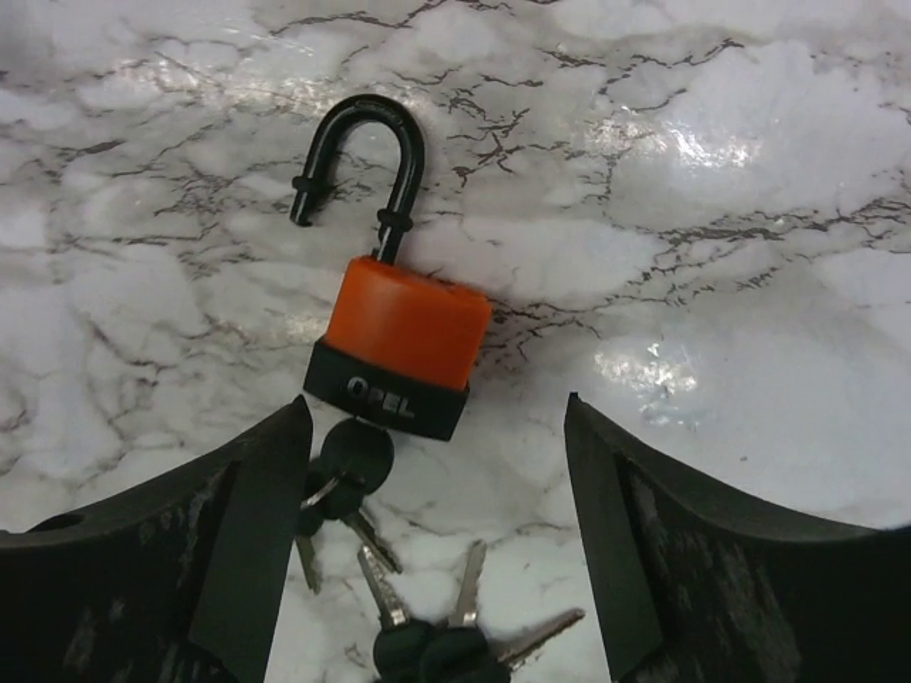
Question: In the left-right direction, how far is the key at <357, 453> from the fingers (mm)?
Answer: 25 mm to the left.

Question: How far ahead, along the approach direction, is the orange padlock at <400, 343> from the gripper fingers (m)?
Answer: Around 0.017 m.

